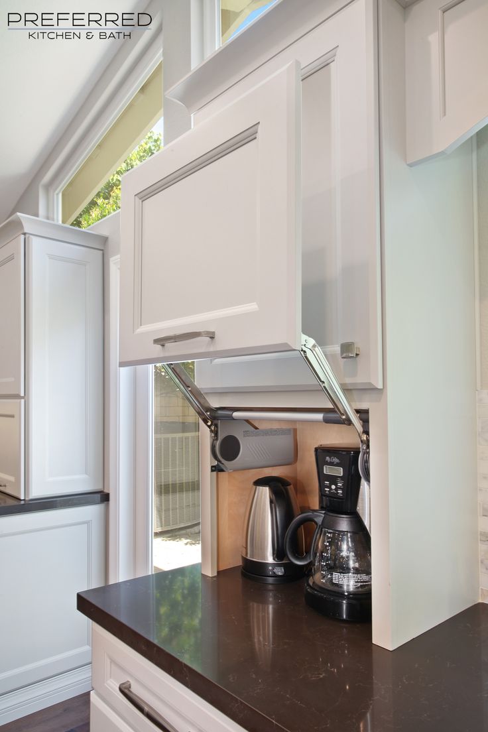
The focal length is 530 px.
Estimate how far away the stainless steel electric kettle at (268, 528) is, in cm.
139.6
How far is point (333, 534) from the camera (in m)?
1.174
